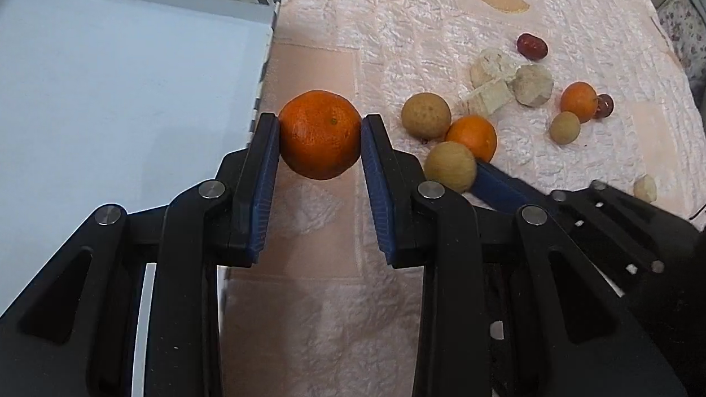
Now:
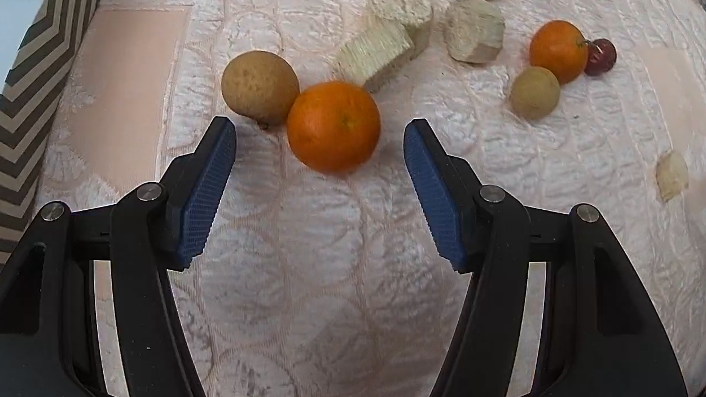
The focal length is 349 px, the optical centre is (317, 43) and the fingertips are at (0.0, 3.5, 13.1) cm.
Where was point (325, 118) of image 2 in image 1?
[478, 137]
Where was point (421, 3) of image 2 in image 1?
[509, 66]
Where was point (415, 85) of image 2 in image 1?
[499, 119]
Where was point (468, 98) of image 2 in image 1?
[527, 129]
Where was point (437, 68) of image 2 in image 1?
[509, 107]
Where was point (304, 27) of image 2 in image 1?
[436, 75]
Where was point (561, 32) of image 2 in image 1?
[585, 91]
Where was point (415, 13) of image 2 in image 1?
[507, 73]
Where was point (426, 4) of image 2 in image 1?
[512, 67]
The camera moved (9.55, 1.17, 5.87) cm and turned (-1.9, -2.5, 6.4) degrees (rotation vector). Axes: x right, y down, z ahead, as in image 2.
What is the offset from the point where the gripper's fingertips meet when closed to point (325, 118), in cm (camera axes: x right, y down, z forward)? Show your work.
Same point in image 1: (478, 137)
Lens distortion: too large to triangulate
Depth by eye ≈ 10.6 cm
Right of the camera = (x - centre x) · depth / focal length = (325 - 317) · 10.6 / 349 = 0.2 cm
Down from the camera = (y - centre y) · depth / focal length = (118 - 43) · 10.6 / 349 = 2.3 cm
Offset = (right, down, depth) - fingertips = (0.2, 2.3, 10.6) - (0.0, 3.5, 13.1) = (0.2, -1.2, -2.5) cm
Between the fingers? maybe
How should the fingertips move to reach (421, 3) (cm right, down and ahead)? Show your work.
Same point in image 1: (509, 66)
Lens distortion: too large to triangulate
Depth by eye ≈ 14.8 cm
Right of the camera ≈ 4.6 cm
Down from the camera ≈ -1.8 cm
Offset = (right, down, depth) - fingertips = (4.6, -1.8, 14.8) - (0.0, 3.5, 13.1) = (4.6, -5.3, 1.7) cm
Between the fingers? no
